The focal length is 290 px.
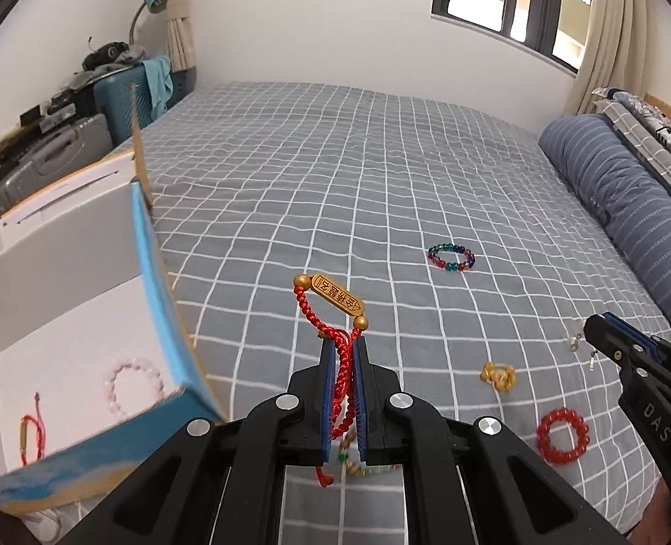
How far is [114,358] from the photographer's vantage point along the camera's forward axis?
0.693 ft

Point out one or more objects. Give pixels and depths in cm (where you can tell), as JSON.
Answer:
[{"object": "pale bead bracelet", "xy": [134, 384]}, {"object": "gold plate", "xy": [335, 296], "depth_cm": 13.3}, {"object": "red bead bracelet", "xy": [563, 436]}, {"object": "open blue box", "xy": [159, 273]}, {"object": "red cord bracelet", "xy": [32, 440]}]

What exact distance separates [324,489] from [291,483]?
26mm

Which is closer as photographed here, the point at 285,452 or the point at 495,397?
the point at 285,452

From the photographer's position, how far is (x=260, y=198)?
431 mm

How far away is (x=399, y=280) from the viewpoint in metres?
0.319

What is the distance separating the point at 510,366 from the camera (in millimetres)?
237

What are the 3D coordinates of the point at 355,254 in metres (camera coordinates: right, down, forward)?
(0.025, -0.022, 0.347)

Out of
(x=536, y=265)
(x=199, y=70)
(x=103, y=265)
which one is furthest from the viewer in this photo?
(x=199, y=70)

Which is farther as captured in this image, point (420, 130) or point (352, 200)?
point (420, 130)

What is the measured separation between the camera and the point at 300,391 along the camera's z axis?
83 mm

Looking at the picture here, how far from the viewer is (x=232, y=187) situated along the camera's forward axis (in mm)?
456

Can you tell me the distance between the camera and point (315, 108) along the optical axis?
31.79 inches

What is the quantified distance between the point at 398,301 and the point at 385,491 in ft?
0.622

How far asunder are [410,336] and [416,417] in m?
0.206

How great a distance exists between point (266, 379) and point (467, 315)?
0.711 feet

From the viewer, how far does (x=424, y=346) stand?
25.7cm

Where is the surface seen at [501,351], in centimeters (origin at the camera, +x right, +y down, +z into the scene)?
(17.4, 8.2, 25.4)
